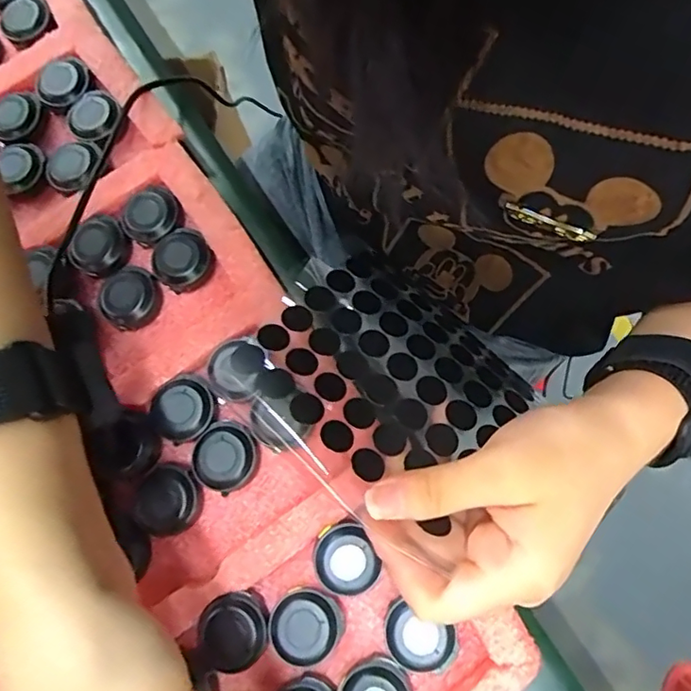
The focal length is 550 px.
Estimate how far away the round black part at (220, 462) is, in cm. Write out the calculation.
Opposite edges: (225, 421), (225, 494)
Actual size: about 3.3 cm
Size in pixels = 494 - 421 = 73 px
Depth = focal length * actual size / size in pixels = 550 * 3.3 / 73 = 24.9 cm
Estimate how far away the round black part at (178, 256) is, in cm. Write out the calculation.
Opposite edges: (156, 277), (208, 245)
Actual size: about 3.0 cm
Size in pixels = sqrt((208 - 156)^2 + (277 - 245)^2) = 61 px
Depth = focal length * actual size / size in pixels = 550 * 3.0 / 61 = 27.0 cm
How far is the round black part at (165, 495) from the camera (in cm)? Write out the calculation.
Opposite edges: (167, 463), (166, 536)
Actual size: about 3.3 cm
Size in pixels = sqrt((167 - 166)^2 + (536 - 463)^2) = 73 px
Depth = focal length * actual size / size in pixels = 550 * 3.3 / 73 = 24.9 cm
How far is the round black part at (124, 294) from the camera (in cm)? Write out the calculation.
Opposite edges: (128, 266), (128, 330)
Actual size: about 3.2 cm
Size in pixels = 330 - 266 = 64 px
Depth = focal length * actual size / size in pixels = 550 * 3.2 / 64 = 27.5 cm
